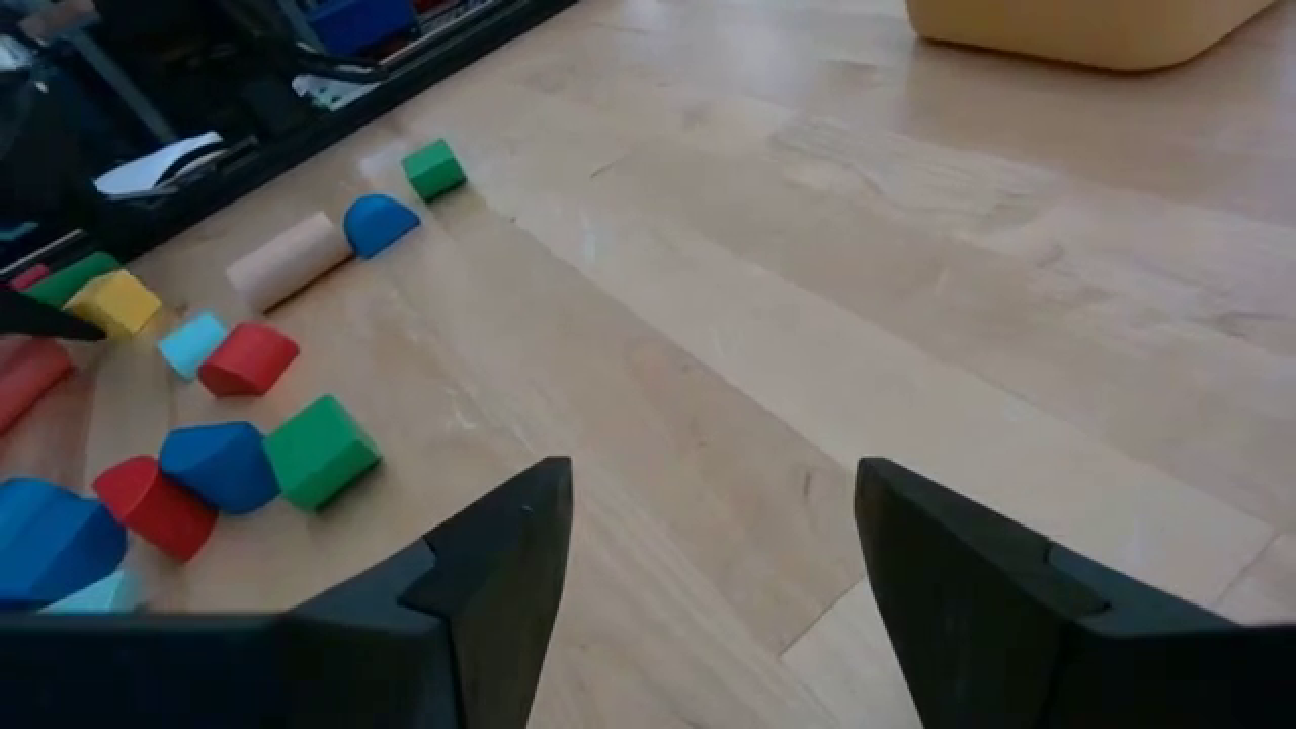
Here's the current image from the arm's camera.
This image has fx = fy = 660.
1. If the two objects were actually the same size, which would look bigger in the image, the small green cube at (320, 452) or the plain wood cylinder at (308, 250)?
The small green cube.
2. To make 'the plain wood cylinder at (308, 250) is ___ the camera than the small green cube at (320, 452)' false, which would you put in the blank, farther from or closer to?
Closer to.
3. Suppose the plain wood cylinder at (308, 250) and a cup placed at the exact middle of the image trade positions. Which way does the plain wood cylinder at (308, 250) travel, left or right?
Right.
